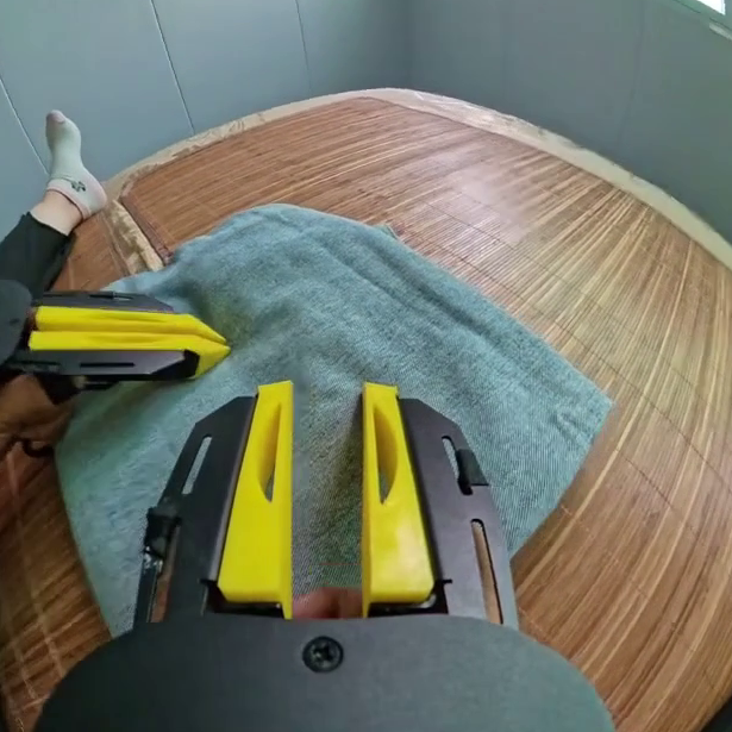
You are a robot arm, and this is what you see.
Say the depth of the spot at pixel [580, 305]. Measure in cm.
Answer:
The camera is 30.3 cm from the spot at pixel [580, 305].
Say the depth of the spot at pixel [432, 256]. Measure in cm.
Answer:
The camera is 34.7 cm from the spot at pixel [432, 256].
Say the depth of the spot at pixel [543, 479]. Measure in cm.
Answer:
The camera is 15.2 cm from the spot at pixel [543, 479].
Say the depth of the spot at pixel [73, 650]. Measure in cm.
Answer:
The camera is 12.2 cm from the spot at pixel [73, 650].
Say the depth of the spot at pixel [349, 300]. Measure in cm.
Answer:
The camera is 25.0 cm from the spot at pixel [349, 300].
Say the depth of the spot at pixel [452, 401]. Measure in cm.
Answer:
The camera is 19.5 cm from the spot at pixel [452, 401].
